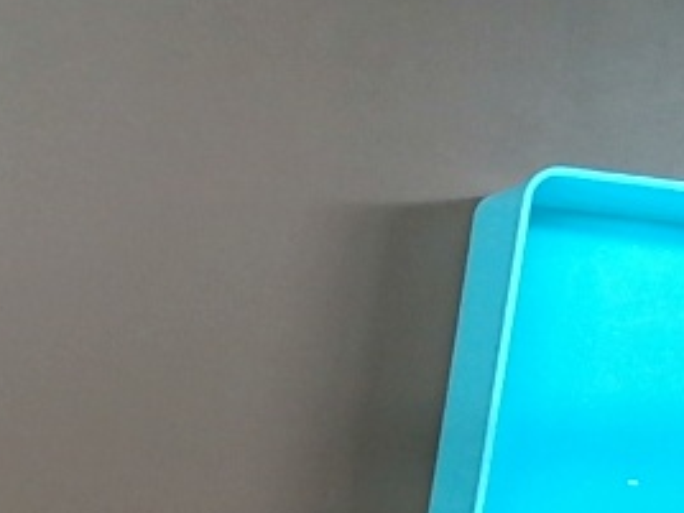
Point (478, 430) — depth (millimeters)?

464 millimeters

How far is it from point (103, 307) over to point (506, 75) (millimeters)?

250 millimeters

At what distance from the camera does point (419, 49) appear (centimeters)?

55.1 centimeters

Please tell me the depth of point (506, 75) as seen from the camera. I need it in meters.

0.560 meters

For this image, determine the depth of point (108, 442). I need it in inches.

20.7 inches

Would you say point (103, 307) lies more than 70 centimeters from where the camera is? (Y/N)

N

